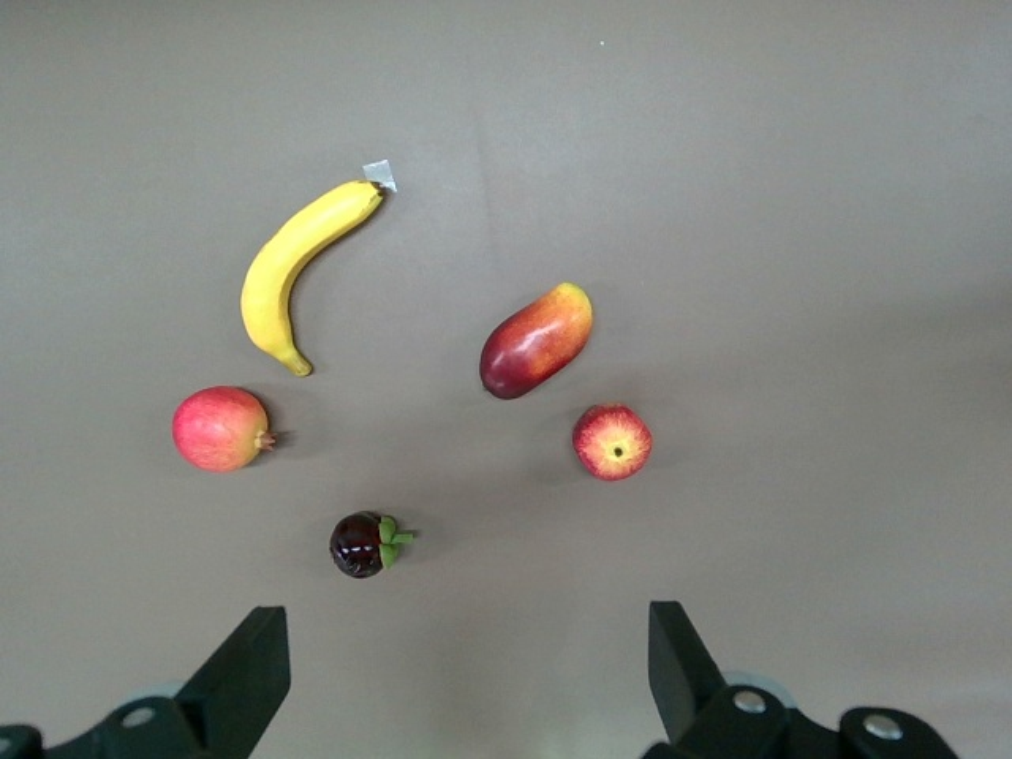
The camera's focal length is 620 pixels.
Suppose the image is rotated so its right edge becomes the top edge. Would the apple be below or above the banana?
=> above
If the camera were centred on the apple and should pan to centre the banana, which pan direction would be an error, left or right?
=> right
